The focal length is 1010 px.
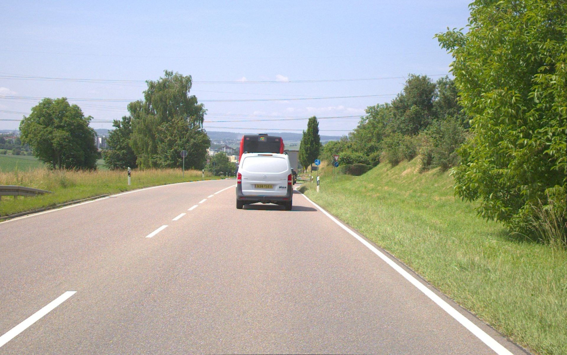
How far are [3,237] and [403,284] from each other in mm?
9295

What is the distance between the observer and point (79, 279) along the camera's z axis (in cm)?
1276

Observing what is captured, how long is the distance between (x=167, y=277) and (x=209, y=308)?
107 inches

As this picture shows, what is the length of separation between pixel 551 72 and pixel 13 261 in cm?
1092

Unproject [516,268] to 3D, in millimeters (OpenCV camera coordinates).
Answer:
(3119, 1252, 13469)

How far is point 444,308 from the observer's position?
35.2 ft

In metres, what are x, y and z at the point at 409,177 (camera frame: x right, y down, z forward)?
(7.51, 0.24, 59.31)

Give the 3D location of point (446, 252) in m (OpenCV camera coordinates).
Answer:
(2.52, 1.20, 15.45)

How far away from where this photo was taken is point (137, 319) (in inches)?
384

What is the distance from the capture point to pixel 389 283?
1285cm

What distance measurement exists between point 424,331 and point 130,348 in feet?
8.83

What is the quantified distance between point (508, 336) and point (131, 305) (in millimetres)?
3979

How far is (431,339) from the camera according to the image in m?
8.73

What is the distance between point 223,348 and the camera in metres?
8.36

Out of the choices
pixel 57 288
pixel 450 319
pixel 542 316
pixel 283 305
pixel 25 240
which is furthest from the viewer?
pixel 25 240

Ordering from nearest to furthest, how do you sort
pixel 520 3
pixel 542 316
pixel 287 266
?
1. pixel 542 316
2. pixel 287 266
3. pixel 520 3

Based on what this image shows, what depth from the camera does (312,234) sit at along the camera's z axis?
71.3 ft

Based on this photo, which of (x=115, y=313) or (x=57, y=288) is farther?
(x=57, y=288)

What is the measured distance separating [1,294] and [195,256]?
4.95 meters

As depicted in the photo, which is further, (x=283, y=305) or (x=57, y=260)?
(x=57, y=260)

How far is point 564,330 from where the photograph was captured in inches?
334

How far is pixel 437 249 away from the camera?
626 inches
